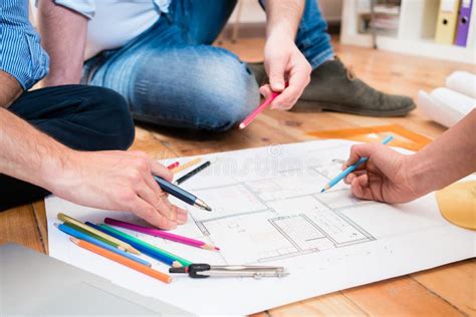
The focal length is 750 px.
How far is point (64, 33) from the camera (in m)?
1.50
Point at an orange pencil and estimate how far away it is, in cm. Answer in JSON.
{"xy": [123, 260], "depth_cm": 98.0}
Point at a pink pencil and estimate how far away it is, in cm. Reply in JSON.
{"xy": [160, 234], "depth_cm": 104.7}
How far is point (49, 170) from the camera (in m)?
0.99
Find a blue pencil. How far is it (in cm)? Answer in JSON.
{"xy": [98, 243], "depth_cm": 101.3}
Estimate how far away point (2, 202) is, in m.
1.17
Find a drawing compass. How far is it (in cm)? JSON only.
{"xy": [229, 271], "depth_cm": 95.9}
